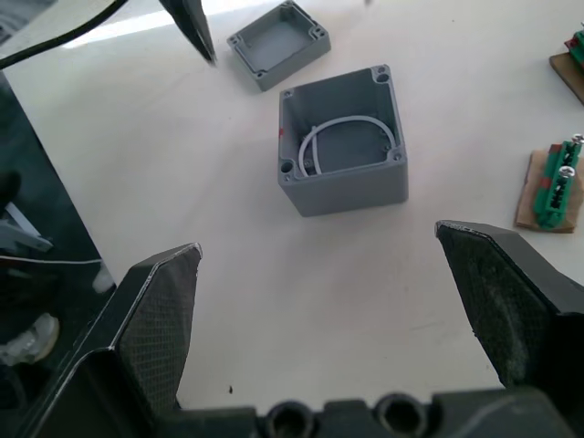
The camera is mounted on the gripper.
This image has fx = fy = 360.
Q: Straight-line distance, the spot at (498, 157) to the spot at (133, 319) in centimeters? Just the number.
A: 21.4
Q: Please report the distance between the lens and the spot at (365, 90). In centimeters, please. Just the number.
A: 22.4
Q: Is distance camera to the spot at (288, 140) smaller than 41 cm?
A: yes
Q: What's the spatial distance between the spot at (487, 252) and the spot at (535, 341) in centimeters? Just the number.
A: 2.1
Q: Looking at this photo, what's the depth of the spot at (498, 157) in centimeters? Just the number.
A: 20.8
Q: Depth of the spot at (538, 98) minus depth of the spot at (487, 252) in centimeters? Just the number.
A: 14.1
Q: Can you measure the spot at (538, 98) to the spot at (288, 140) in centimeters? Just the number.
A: 15.8
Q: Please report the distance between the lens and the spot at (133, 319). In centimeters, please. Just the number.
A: 6.5
